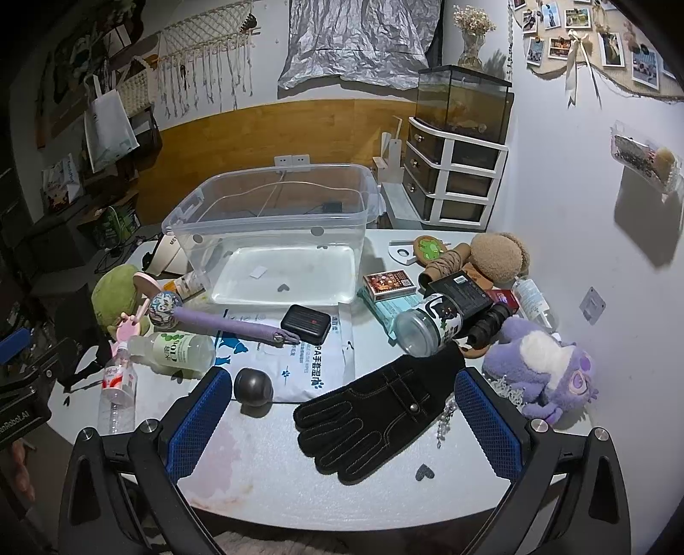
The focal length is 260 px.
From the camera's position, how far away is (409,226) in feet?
2.514

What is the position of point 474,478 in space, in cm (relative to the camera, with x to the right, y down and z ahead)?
(18.4, 26.3, 27.1)

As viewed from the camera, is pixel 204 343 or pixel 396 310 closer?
pixel 204 343

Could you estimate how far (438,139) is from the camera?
0.579 m

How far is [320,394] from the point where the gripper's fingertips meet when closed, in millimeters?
270

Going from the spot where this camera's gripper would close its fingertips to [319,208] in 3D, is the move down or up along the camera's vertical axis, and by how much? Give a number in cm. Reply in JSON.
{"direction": "up", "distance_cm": 23.8}

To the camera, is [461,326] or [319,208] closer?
[461,326]

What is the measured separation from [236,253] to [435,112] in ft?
2.254

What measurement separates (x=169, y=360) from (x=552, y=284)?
778mm

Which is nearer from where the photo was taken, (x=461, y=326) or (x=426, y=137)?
(x=461, y=326)

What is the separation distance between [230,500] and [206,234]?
40.6 cm

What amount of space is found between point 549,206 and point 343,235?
1.579 ft

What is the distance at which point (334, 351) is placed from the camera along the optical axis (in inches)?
17.11

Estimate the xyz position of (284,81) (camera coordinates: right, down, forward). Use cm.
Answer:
(-25.7, -91.3, 84.0)

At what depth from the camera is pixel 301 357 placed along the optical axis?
1.390 ft

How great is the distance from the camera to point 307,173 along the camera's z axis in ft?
1.777

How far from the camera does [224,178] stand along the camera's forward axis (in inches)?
21.21

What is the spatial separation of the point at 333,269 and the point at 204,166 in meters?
1.035

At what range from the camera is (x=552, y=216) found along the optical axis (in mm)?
437

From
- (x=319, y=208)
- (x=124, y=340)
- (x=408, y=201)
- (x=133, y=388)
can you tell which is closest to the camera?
(x=133, y=388)

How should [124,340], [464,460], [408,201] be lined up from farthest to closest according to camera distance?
[408,201] > [124,340] > [464,460]

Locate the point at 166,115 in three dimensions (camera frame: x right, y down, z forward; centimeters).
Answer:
(-89.9, -90.0, 86.7)

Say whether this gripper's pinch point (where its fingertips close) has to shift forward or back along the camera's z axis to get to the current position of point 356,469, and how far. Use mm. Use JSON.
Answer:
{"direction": "forward", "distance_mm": 150}

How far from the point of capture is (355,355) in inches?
17.20

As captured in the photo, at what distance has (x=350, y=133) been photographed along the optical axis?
3.379ft

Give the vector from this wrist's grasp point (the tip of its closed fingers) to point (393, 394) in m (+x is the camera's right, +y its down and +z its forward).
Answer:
(0.068, 0.108, 0.222)

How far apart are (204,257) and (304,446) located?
14.15 inches
